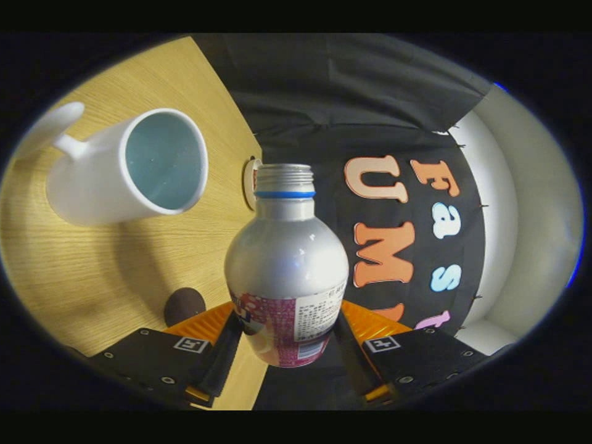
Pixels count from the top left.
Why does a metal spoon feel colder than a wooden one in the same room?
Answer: Metal conducts heat away from your hand faster than wood does.
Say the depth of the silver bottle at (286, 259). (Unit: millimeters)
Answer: 88 mm
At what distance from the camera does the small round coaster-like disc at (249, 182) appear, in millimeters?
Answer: 609 mm
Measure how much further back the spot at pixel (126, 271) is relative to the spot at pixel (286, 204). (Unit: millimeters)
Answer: 38 mm
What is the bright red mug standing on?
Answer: The mug is white; it's on a wooden table.
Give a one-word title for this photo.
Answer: Gripping
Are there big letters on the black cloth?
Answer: Yes, large colourful letters are on the black cloth.
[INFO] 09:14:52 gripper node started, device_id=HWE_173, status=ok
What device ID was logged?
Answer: HWE_173
